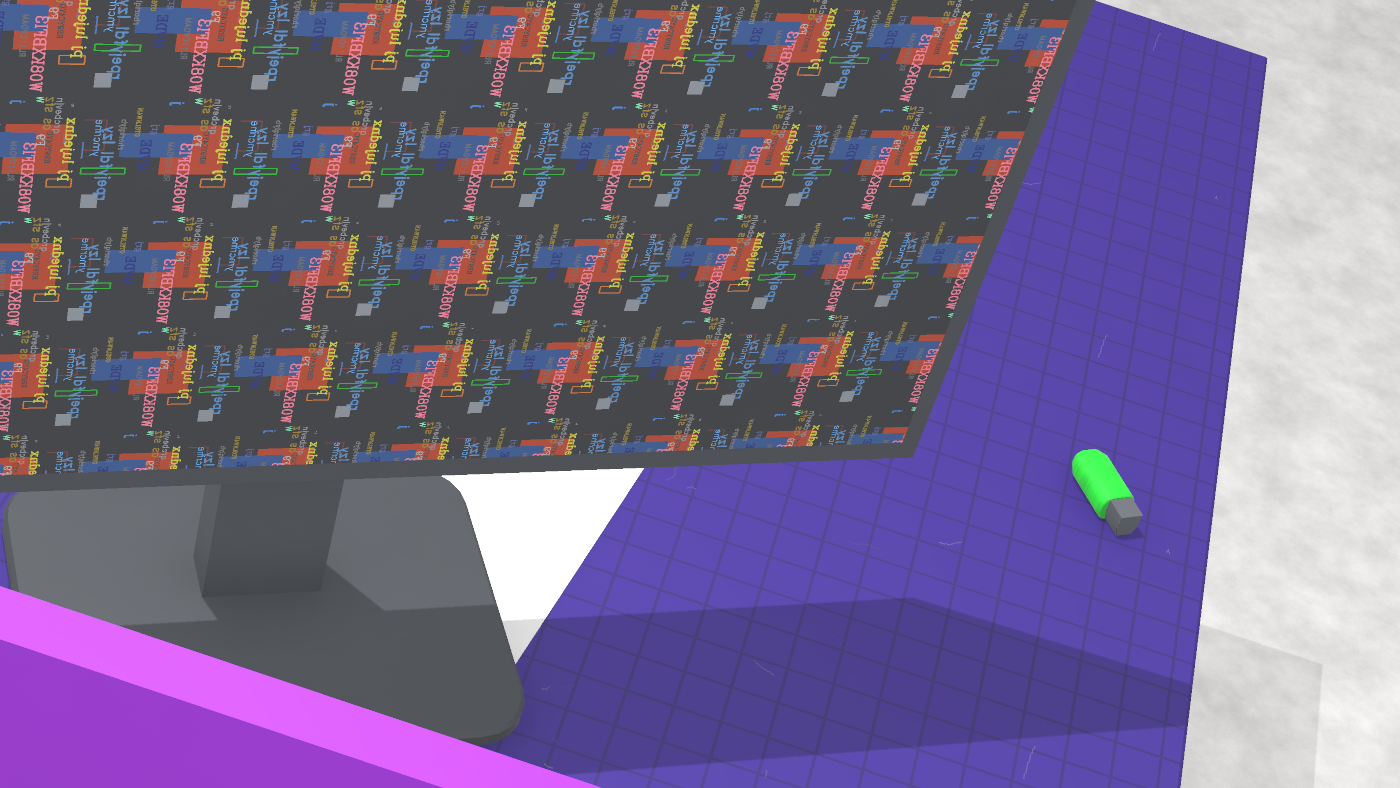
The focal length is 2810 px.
Determine whether the plug located at (1106, 491) or the monitor located at (463, 287) is closer to the camera.
the monitor
Which is nearer to the camera, would you say: pixel (1357, 620) or pixel (588, 383)?
pixel (588, 383)
How far off is pixel (14, 571) from whoever took this picture?
127 cm
